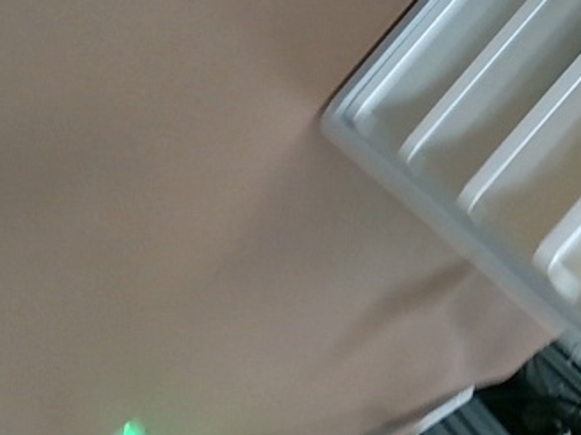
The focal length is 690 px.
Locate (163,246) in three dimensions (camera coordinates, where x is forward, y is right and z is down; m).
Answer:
(0.503, -0.088, 0.021)

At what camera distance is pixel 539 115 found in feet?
1.26

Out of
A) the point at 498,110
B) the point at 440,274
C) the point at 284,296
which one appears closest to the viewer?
the point at 498,110

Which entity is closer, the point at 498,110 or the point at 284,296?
the point at 498,110

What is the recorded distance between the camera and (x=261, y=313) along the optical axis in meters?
0.58

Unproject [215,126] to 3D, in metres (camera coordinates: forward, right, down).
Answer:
(0.469, -0.048, -0.060)

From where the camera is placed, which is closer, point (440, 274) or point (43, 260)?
point (43, 260)

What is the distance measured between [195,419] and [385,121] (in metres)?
0.32

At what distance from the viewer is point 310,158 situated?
0.52 metres

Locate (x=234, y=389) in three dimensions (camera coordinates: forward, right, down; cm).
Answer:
(61.9, -4.9, 15.5)

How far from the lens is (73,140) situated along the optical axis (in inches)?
17.03

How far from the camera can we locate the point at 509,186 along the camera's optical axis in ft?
1.28

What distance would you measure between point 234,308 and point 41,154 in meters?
0.20

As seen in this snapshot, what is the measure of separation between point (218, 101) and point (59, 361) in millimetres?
222

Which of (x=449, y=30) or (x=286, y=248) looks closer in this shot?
(x=449, y=30)

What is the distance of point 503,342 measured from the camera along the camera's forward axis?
31.12 inches

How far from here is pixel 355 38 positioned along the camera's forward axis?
478mm

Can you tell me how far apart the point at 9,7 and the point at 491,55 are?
0.27 meters

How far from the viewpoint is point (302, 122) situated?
0.50 meters

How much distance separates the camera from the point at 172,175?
0.47 metres

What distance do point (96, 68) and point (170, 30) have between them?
0.05 metres

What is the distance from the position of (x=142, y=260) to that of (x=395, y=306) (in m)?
0.27

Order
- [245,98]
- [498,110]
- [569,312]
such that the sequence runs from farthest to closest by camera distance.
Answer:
1. [245,98]
2. [498,110]
3. [569,312]
